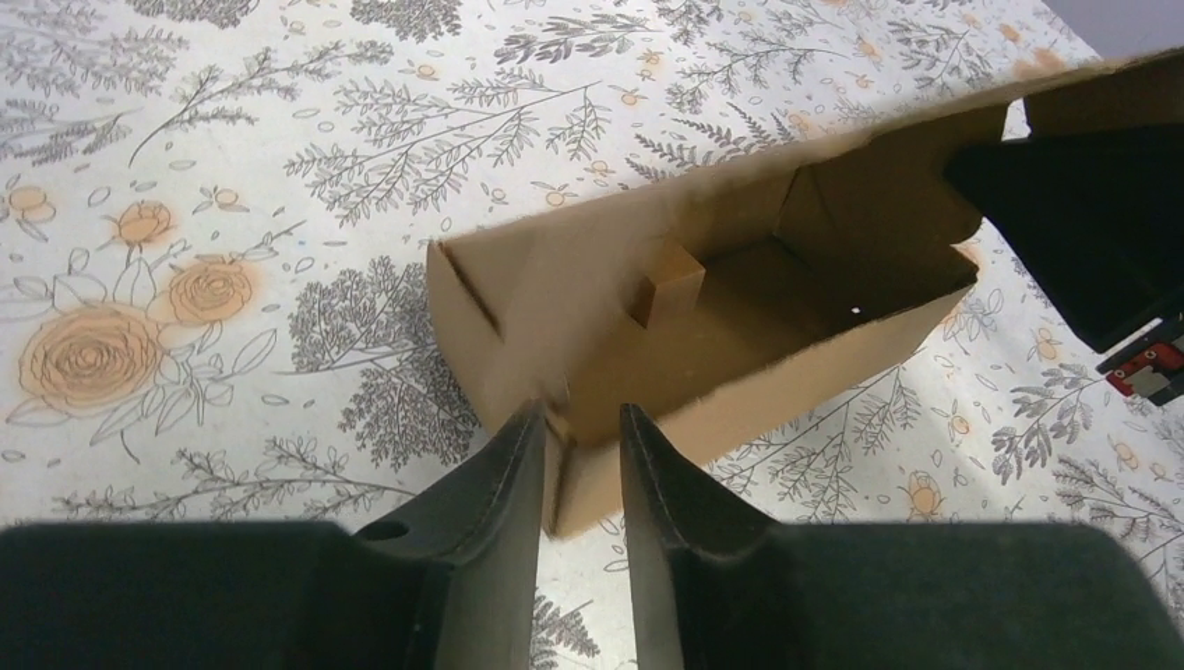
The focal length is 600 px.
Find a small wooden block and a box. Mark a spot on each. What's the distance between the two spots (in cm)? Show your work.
Small wooden block: pixel (672, 282), depth ≈ 23.4 cm
Box: pixel (820, 224), depth ≈ 26.9 cm
Gap in the image plane ≈ 7.7 cm
Depth gap = 26.9 − 23.4 = 3.5 cm
Straight-line distance = √(gap in the image plane² + depth gap²) = √(7.7² + 3.5²) = 8.5 cm
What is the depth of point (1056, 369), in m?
0.32
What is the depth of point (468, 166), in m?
0.28
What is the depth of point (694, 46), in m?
0.37
